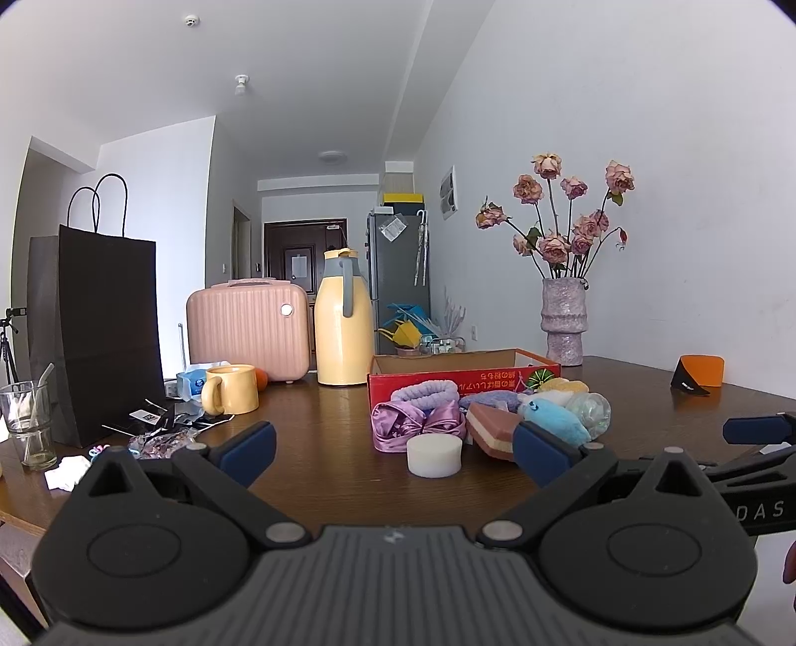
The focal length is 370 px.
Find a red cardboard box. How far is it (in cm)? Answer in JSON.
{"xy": [490, 375], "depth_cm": 59.0}
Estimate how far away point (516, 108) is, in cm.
146.9
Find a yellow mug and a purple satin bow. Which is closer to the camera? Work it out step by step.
Yellow mug: at (230, 386), depth ≈ 59.9 cm
Purple satin bow: at (396, 422), depth ≈ 45.6 cm
Comparison: 45.6 < 59.9
Answer: purple satin bow
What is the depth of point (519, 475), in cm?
35.6
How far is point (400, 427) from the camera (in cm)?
45.8
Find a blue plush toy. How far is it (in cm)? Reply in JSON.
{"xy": [553, 418], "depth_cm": 38.7}
